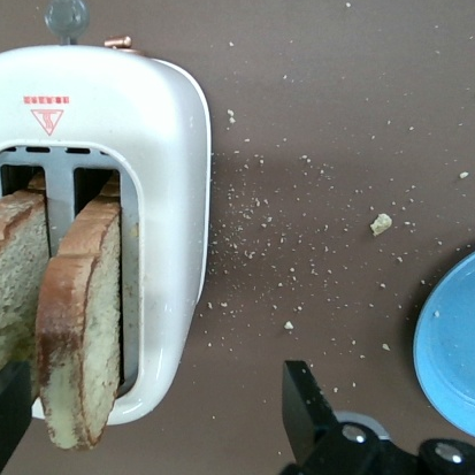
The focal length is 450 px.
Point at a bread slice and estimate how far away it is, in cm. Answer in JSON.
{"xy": [78, 319], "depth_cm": 17.6}
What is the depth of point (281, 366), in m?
0.421
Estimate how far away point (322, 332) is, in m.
0.408
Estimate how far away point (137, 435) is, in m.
0.462
